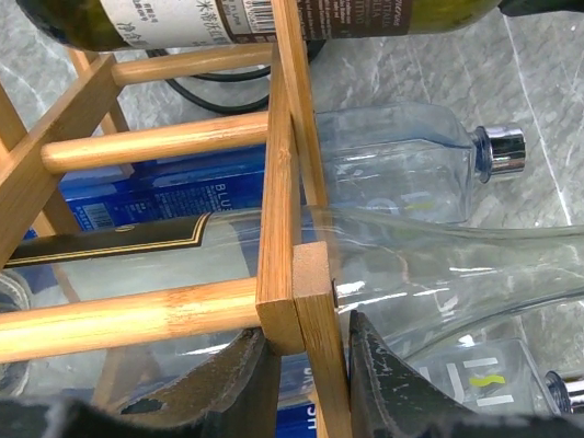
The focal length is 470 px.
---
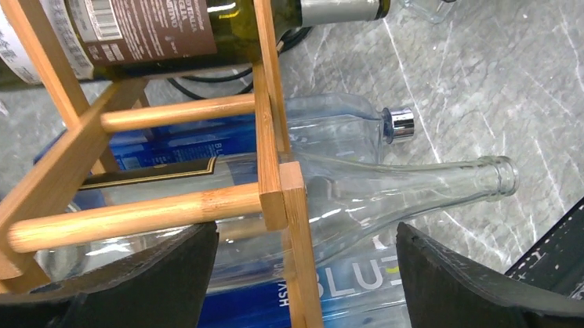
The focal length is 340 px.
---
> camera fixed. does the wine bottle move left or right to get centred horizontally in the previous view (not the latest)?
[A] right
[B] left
[A] right
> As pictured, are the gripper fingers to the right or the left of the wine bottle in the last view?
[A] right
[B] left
[A] right
